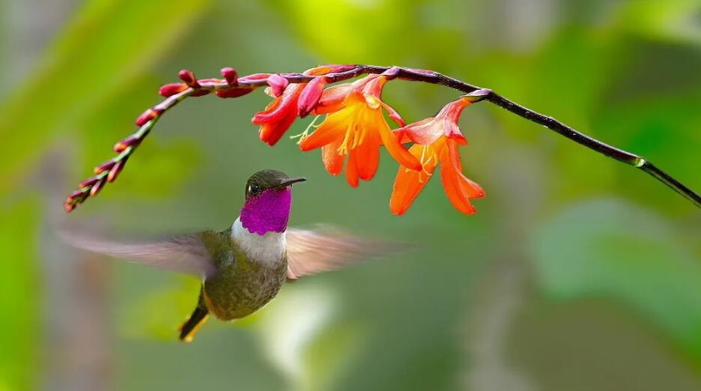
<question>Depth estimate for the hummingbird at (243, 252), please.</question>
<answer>~403 millimeters.</answer>
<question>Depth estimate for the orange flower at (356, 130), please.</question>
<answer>~352 millimeters.</answer>
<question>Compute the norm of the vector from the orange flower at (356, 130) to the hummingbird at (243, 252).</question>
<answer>~73 millimeters.</answer>
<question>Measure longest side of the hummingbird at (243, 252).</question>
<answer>~106 millimeters.</answer>
